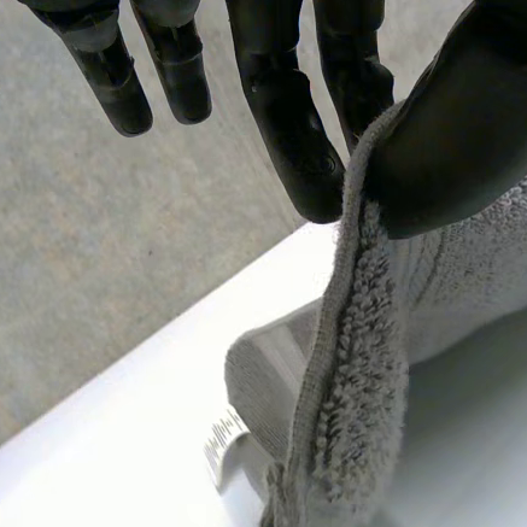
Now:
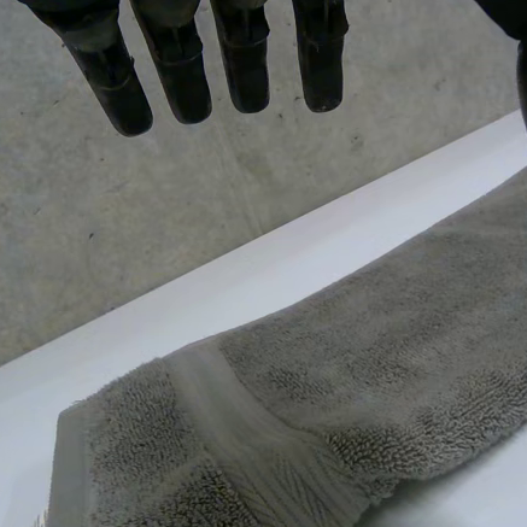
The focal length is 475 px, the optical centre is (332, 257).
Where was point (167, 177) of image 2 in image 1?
[207, 191]
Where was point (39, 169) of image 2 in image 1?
[98, 202]
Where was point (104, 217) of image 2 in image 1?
[159, 235]
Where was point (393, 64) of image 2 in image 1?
[393, 51]
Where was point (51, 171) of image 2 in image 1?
[108, 202]
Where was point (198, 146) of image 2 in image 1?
[230, 158]
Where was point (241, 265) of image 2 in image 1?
[286, 261]
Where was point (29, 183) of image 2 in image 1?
[92, 216]
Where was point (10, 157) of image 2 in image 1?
[73, 195]
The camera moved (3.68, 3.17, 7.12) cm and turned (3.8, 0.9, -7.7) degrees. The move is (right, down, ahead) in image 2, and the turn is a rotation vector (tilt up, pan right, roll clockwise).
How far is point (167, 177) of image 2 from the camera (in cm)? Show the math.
Same point in image 1: (207, 191)
Lens distortion: small
With the camera's turn undone = (207, 191) rotated by (-3.8, -0.9, 7.7) degrees = (208, 206)
Shift in x = 208 - 167 = 41 px
Pixels from centre = 208 - 332 = -124 px
Depth = (focal length · move right - pixels from centre · move ahead) / shift = (475 · 3.68 - (-124) · 7.12) / 41 = (1748 - (-882.88)) / 41 = 2630.88 / 41 = 64.2 cm
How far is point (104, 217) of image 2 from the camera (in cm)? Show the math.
Same point in image 1: (159, 235)
Lens distortion: small
With the camera's turn undone = (159, 235) rotated by (-3.8, -0.9, 7.7) degrees = (153, 243)
Shift in x = 153 - 104 = 49 px
Pixels from centre = 153 - 332 = -179 px
Depth = (focal length · move right - pixels from centre · move ahead) / shift = (475 · 3.68 - (-179) · 7.12) / 49 = (1748 - (-1274.48)) / 49 = 3022.48 / 49 = 61.7 cm
